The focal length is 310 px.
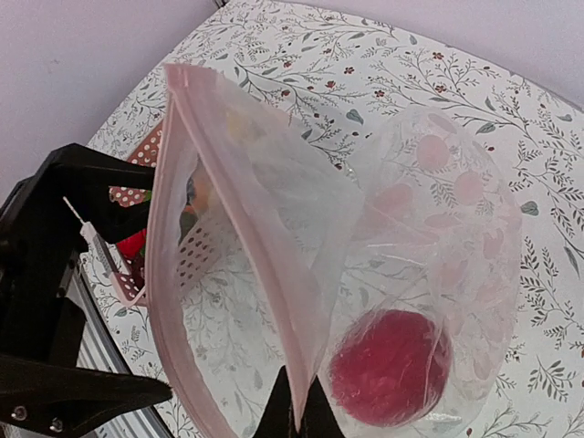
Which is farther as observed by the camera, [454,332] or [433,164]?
[433,164]

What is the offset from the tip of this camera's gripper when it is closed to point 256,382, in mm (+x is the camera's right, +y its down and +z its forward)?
(-43, 136, 226)

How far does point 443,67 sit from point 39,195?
1.624ft

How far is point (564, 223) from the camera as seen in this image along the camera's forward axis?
26.3 cm

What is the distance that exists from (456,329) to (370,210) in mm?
155

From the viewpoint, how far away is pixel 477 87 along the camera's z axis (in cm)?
36.3

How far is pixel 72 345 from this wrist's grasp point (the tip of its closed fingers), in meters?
0.109

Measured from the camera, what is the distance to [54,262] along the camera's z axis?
120 millimetres

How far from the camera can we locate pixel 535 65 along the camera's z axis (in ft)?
1.055

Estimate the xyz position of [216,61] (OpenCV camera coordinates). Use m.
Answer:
(-0.160, -0.326, 0.584)

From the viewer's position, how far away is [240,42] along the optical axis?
584mm

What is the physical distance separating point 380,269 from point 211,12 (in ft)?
2.815

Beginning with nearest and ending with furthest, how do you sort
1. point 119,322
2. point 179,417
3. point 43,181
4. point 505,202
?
point 43,181 < point 505,202 < point 179,417 < point 119,322

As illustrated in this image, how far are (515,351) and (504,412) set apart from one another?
0.213ft

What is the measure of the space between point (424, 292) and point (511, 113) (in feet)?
0.899

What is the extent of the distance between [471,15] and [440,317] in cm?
42.0

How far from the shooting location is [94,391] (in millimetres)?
74

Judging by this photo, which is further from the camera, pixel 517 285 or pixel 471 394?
pixel 517 285

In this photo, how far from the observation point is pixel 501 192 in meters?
0.303

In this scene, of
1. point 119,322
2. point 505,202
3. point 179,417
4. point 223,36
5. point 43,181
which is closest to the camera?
point 43,181

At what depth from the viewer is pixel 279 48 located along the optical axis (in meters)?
0.528

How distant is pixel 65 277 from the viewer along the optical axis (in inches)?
5.01

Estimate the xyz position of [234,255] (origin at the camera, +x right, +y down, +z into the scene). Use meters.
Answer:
(-0.073, 0.048, 0.387)

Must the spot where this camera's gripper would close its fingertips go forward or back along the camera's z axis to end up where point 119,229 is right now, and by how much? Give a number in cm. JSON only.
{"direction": "forward", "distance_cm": 7.1}

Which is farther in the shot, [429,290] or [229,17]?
[229,17]

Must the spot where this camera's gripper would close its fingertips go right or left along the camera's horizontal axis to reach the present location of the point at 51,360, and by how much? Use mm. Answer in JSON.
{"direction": "left", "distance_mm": 110}

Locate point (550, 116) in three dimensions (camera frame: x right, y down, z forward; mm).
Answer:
(353, -138, 309)
